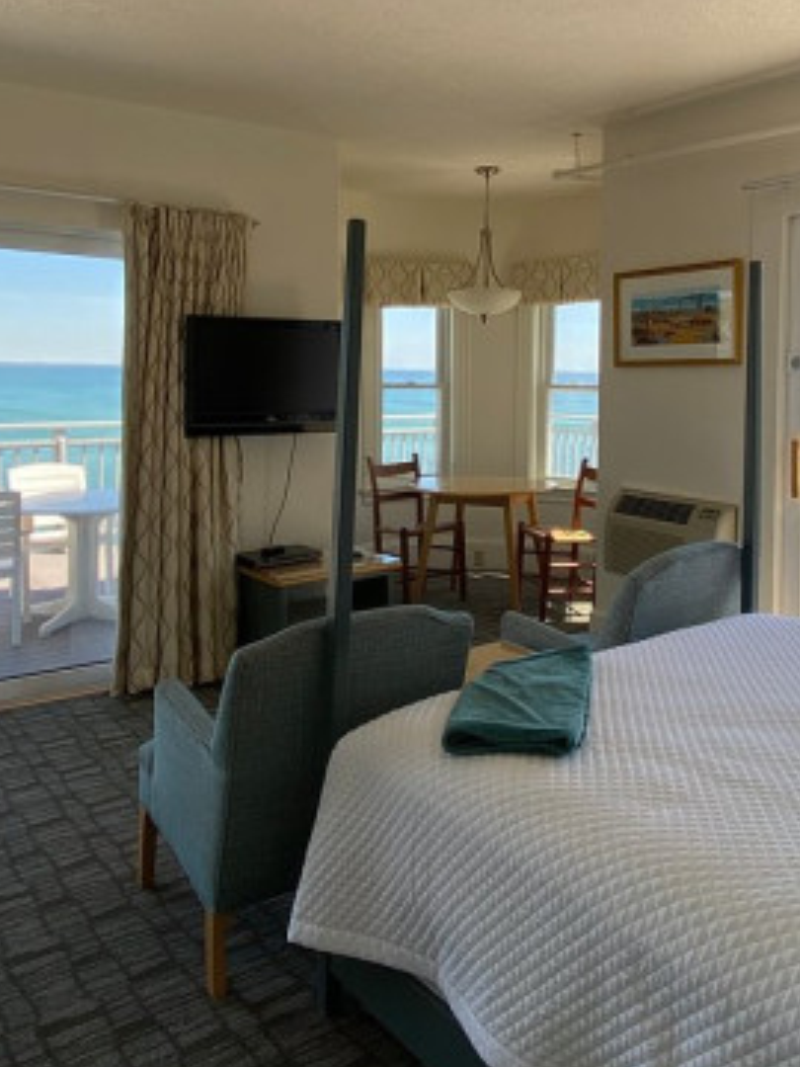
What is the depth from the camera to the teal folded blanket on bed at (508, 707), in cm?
189.5
